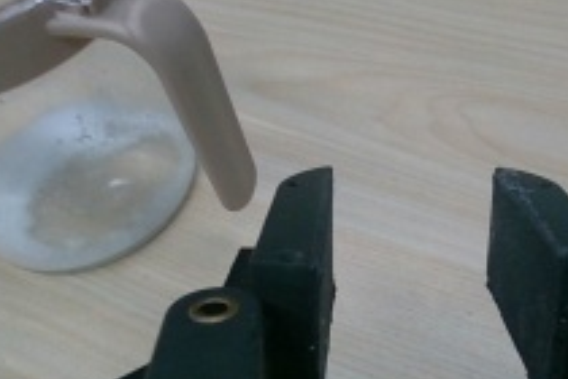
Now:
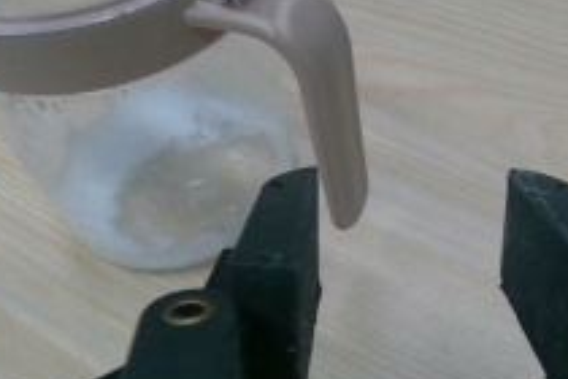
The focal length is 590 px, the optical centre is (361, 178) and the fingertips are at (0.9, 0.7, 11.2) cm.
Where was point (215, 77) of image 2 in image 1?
[91, 80]
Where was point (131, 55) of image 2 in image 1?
out of view
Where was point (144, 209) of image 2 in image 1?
[55, 214]
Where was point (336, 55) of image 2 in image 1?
[193, 51]
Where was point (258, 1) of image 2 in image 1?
[112, 7]
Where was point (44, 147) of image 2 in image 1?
out of view
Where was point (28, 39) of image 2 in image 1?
out of view
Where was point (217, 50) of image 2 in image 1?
[88, 55]
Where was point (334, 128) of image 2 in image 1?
[204, 118]
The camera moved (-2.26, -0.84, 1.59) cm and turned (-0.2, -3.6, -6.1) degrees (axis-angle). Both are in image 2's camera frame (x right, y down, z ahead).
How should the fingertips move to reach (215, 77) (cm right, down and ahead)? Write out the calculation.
In image 1: (91, 80)
Lens distortion: small
With the camera's turn undone = (91, 80) rotated by (0.2, 3.6, 6.1) degrees = (146, 55)
Disparity in x = 146 - 215 = -69 px
Pixels from centre = 146 - 361 = -215 px
Depth = (focal length × move right - pixels from centre × move ahead) / disparity = (590 × (-2.26) - (-215) × 1.59) / (-69) = (-1333.4 - (-341.85)) / (-69) = -991.55 / (-69) = 14.4 cm
Right of the camera = (x - centre x) × depth / focal length = (215 - 361) × 14.4 / 590 = -3.6 cm
Down from the camera = (y - centre y) × depth / focal length = (77 - 178) × 14.4 / 590 = -2.5 cm
From the fingertips = (right, down, depth) - fingertips = (-3.6, -2.5, 14.4) - (0.9, 0.7, 11.2) = (-4.5, -3.2, 3.2) cm
Is that point where the fingertips would close? no
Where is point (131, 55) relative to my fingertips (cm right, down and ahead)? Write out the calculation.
In image 1: out of view, so can't triangulate
Depth ≈ 12.6 cm
Right of the camera = (x - centre x) × depth / focal length = (131 - 361) × 12.6 / 590 = -4.9 cm
Down from the camera = (y - centre y) × depth / focal length = (55 - 178) × 12.6 / 590 = -2.6 cm
From the fingertips = (right, down, depth) - fingertips = (-4.9, -2.6, 12.6) - (0.9, 0.7, 11.2) = (-5.8, -3.3, 1.4) cm
Is that point where the fingertips would close? no
